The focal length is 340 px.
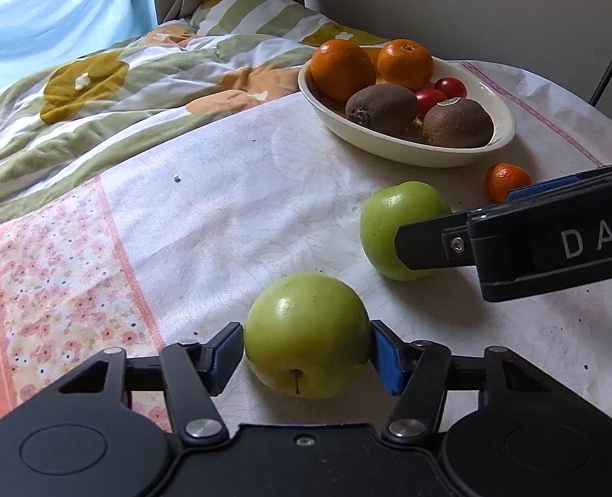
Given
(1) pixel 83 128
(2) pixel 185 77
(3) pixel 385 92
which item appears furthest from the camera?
(2) pixel 185 77

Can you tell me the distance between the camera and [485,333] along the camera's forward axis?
0.573ft

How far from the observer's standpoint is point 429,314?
18.2cm

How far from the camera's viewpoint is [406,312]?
18.3 cm

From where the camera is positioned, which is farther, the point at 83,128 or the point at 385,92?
the point at 83,128

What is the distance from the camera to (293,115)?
11.54 inches

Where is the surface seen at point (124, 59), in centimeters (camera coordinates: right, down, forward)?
(-44.0, -46.3, 66.2)

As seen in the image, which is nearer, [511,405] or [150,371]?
[511,405]

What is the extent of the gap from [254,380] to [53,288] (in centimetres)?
14.9

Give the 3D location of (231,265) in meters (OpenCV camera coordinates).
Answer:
(-0.044, 0.010, 0.199)

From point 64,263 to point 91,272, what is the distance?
0.03m

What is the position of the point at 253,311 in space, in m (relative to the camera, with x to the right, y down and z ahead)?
(-0.020, 0.025, 0.132)

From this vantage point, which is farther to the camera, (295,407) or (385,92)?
(385,92)

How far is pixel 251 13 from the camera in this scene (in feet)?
2.89

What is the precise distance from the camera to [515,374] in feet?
0.26

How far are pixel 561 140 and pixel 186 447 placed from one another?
0.45 meters

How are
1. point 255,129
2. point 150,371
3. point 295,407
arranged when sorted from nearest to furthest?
point 150,371 < point 295,407 < point 255,129

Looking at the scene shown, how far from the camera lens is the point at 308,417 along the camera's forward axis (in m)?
0.15

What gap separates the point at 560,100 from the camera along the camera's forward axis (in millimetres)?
325

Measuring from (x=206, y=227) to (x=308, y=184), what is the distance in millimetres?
77

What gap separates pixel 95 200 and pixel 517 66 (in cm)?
100.6

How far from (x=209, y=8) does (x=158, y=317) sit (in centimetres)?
115.3

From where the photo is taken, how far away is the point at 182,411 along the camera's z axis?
0.212 ft
